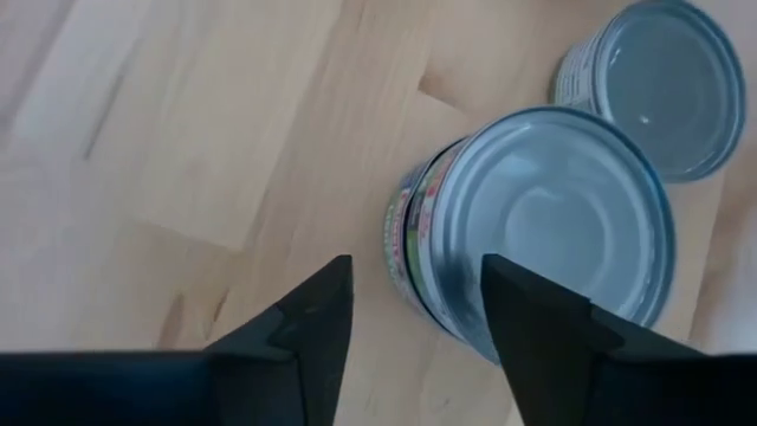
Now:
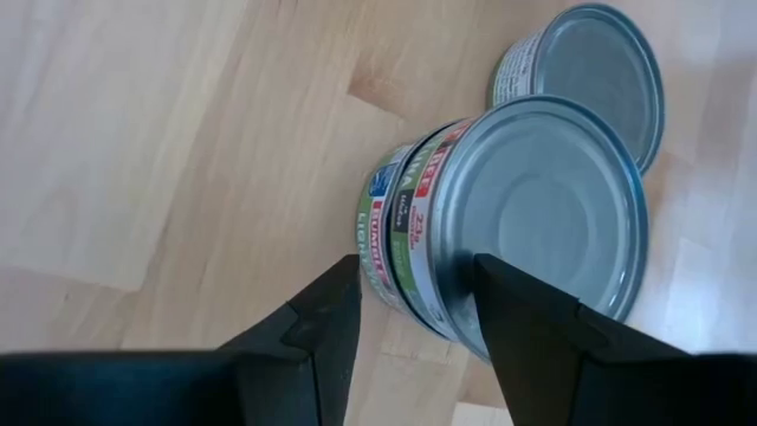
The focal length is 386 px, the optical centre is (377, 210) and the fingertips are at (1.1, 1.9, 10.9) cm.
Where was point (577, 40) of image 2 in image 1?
[643, 35]
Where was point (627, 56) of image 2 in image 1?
[701, 48]
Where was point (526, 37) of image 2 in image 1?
[590, 35]
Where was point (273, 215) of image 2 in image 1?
[349, 197]
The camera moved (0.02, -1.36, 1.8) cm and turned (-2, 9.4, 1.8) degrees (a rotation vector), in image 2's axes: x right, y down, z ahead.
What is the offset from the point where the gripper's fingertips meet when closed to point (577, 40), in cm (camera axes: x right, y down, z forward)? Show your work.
Same point in image 1: (643, 35)
Lens distortion: small
Without the rotation = (643, 35) rotated by (2, -9.4, -1.8) degrees = (557, 28)
Shift in x = 557 − 577 = -20 px
Pixels from centre = 557 − 377 = 180 px
Depth = (focal length × move right − pixels from centre × move ahead) ÷ shift = (386 × 0.02 − 180 × 1.8) ÷ (-20) = (7.72 − 324) ÷ (-20) = -316.28 ÷ (-20) = 15.8 cm
Right of the camera = (x − centre x) × depth ÷ focal length = (577 − 377) × 15.8 ÷ 386 = 8.2 cm
Down from the camera = (y − centre y) × depth ÷ focal length = (40 − 210) × 15.8 ÷ 386 = -7.0 cm
From the fingertips = (right, down, depth) − fingertips = (8.2, -7.0, 15.8) − (1.1, 1.9, 10.9) = (7.1, -8.9, 4.9) cm
Between the fingers? no
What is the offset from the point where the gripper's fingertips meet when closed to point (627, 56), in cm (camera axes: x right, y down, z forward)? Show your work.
Same point in image 1: (701, 48)
Lens distortion: small
Without the rotation = (701, 48) rotated by (2, -9.4, -1.8) degrees = (604, 43)
Shift in x = 604 − 627 = -23 px
Pixels from centre = 604 − 377 = 227 px
Depth = (focal length × move right − pixels from centre × move ahead) ÷ shift = (386 × 0.02 − 227 × 1.8) ÷ (-23) = (7.72 − 408.6) ÷ (-23) = -400.88 ÷ (-23) = 17.4 cm
Right of the camera ≈ 11.4 cm
Down from the camera ≈ -7.1 cm
From the fingertips = (right, down, depth) − fingertips = (11.4, -7.1, 17.4) − (1.1, 1.9, 10.9) = (10.3, -9.0, 6.5) cm
Between the fingers? no
